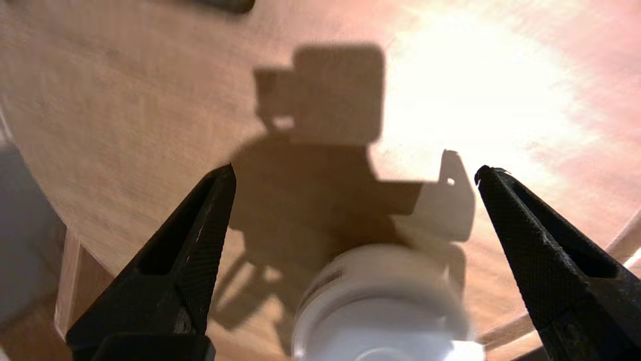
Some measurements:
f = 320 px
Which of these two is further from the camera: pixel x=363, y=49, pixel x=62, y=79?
pixel x=62, y=79
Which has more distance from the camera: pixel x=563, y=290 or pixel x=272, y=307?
pixel x=272, y=307
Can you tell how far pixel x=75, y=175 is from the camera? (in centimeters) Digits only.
19.7
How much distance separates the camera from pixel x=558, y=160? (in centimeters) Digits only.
15.2
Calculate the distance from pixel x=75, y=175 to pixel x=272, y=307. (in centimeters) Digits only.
14.6
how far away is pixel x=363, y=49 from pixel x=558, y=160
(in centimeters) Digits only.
10.7
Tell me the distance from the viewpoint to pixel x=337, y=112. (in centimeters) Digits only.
16.4
